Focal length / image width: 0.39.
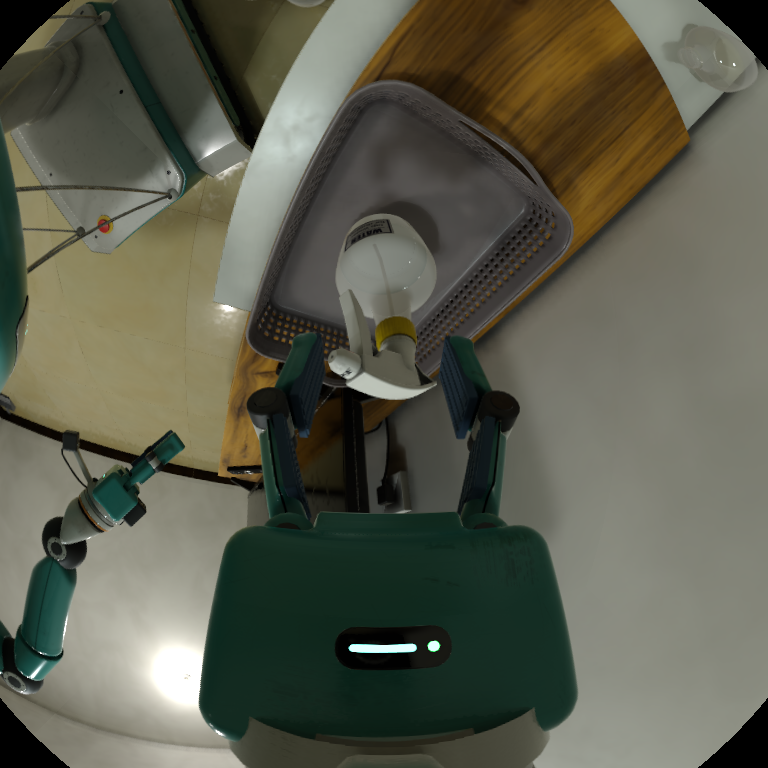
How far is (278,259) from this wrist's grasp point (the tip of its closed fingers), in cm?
21.6

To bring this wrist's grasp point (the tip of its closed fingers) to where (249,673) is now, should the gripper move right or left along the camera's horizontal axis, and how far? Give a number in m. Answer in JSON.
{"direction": "left", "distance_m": 0.022}

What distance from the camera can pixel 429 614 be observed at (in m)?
0.040

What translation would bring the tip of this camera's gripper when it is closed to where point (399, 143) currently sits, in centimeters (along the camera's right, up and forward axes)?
(1.5, 22.4, 8.6)

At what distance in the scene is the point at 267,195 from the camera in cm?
26.8

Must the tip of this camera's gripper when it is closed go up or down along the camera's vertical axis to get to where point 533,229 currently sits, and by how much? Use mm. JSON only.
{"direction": "up", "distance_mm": 170}

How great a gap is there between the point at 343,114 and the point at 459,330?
0.287m

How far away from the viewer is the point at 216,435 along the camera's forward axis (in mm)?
1702

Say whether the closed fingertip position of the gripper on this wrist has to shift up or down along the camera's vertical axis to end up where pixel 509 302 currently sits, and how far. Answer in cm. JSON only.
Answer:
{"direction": "up", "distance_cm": 8.7}

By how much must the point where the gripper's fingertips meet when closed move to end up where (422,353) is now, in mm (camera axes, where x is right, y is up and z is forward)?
(57, 38, 299)

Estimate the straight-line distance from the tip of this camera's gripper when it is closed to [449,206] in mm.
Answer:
251

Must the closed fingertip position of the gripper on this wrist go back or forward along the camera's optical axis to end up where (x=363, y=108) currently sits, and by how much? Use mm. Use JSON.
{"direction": "forward", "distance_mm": 49}

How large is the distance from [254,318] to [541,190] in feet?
1.079

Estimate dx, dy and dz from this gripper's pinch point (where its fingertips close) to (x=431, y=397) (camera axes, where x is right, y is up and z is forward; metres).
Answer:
(0.094, -0.033, 0.449)

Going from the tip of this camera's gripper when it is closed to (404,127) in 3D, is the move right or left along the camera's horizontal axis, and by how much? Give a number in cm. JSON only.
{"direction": "right", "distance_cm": 2.0}

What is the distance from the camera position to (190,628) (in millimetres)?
1474

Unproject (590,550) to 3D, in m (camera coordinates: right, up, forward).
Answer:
(0.238, -0.192, 0.249)

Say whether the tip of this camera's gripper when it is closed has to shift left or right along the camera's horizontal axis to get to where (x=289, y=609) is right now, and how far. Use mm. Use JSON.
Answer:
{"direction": "left", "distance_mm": 16}

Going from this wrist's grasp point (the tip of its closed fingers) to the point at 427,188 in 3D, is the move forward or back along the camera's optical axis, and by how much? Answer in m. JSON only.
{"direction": "forward", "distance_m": 0.129}

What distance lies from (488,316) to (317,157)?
0.842 feet
